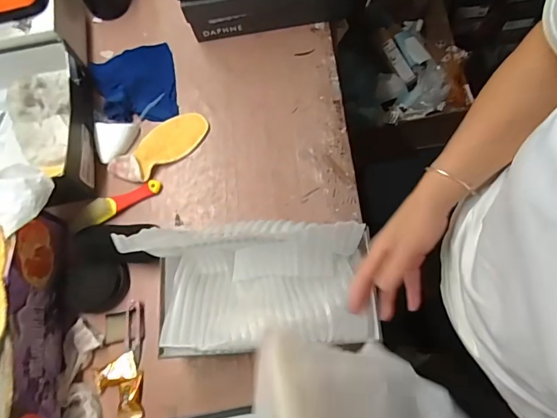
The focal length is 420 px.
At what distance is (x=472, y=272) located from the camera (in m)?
0.41

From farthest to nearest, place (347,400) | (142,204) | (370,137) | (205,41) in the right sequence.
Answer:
(370,137) > (205,41) > (142,204) > (347,400)

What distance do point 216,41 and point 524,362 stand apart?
718 millimetres

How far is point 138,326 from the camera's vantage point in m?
0.66

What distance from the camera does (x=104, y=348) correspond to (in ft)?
2.13

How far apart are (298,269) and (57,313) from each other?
37.9cm

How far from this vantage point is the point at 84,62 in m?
0.77

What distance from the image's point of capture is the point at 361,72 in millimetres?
1152

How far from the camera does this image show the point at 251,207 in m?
0.71

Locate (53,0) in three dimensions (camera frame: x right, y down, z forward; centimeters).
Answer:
(-36.1, -33.6, 69.8)

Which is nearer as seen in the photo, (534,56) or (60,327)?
(534,56)

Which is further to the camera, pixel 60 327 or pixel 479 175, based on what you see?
pixel 60 327

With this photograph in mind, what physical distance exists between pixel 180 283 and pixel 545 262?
0.46m

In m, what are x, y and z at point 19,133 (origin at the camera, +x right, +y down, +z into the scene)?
(-0.438, -0.128, 0.736)

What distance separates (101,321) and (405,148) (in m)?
0.89

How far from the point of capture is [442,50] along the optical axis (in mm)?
1057

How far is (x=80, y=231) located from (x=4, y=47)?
336 millimetres

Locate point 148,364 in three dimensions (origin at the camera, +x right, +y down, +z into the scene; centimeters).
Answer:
(-19.3, 23.3, 64.1)

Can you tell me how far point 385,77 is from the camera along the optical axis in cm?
110.4

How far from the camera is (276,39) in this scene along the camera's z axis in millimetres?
787

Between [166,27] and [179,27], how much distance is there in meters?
0.02

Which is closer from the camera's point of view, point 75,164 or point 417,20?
point 75,164

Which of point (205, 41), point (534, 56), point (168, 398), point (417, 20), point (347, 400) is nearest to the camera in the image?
point (347, 400)
